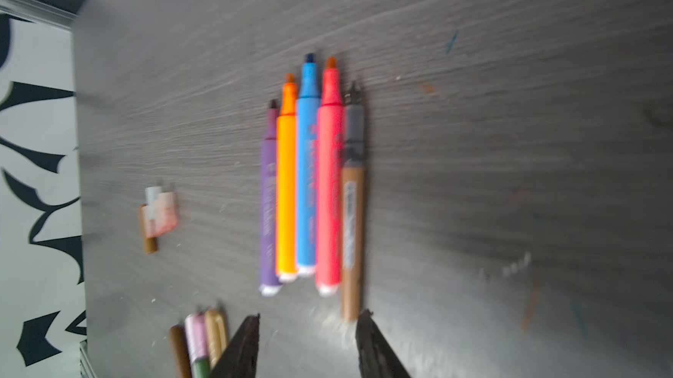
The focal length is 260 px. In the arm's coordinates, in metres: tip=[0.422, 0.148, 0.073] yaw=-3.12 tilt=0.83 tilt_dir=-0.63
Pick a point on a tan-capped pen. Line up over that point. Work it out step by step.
Tan-capped pen: pixel (352, 172)
Spot straight below the gripper: (378, 279)
Offset right in the picture ≈ -0.009 m
Offset up in the picture ≈ 0.054 m
Picture right, in the arm's axes = (cos(yaw), sin(yaw)) = (cos(-3.12), sin(-3.12)) = (-1.000, -0.022)
Picture up, in the arm's axes = (-sin(yaw), cos(yaw)) = (0.022, -1.000)
Move = offset right · picture right + offset up · picture up = -0.009 · (-1.000, -0.022) + 0.054 · (0.022, -1.000) = (0.010, -0.054) m
New position = tip + move = (0.422, 0.148) + (0.010, -0.054) = (0.432, 0.094) m
Distance to move = √(0.010² + (-0.054)²) = 0.055 m
Lined up before moving (within 0.02 m)? 0.055 ≥ 0.02, so no
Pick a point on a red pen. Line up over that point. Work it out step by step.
Red pen: pixel (331, 107)
Spot straight below the gripper: (378, 279)
Offset right in the picture ≈ -0.019 m
Offset up in the picture ≈ 0.087 m
Picture right, in the arm's axes = (cos(yaw), sin(yaw)) = (cos(-3.12), sin(-3.12)) = (-1.000, -0.022)
Picture up, in the arm's axes = (-sin(yaw), cos(yaw)) = (0.022, -1.000)
Move = offset right · picture right + offset up · picture up = -0.019 · (-1.000, -0.022) + 0.087 · (0.022, -1.000) = (0.021, -0.087) m
New position = tip + move = (0.422, 0.148) + (0.021, -0.087) = (0.443, 0.061) m
Distance to move = √(0.021² + (-0.087)²) = 0.089 m
Lined up before moving (within 0.02 m)? 0.089 ≥ 0.02, so no
